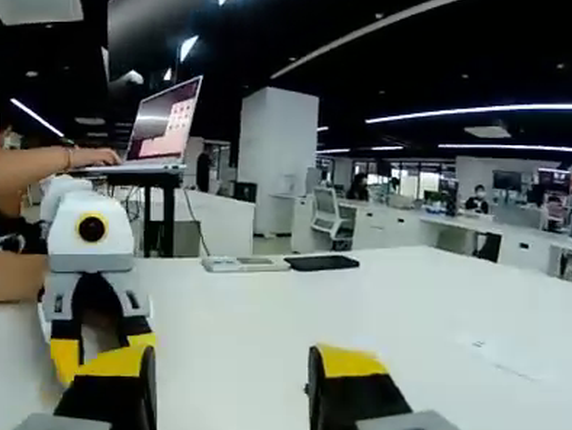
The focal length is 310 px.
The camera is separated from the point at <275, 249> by 3.84 m.
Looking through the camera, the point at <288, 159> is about 4.90 m away.
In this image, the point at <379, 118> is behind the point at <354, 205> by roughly 1.88 m.
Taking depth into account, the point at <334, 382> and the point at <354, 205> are 3.23 m apart.
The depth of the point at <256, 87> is 5.00 m.
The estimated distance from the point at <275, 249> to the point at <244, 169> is 1.88 m.
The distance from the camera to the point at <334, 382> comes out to 0.08 m.
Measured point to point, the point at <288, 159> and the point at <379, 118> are 1.86 m apart.
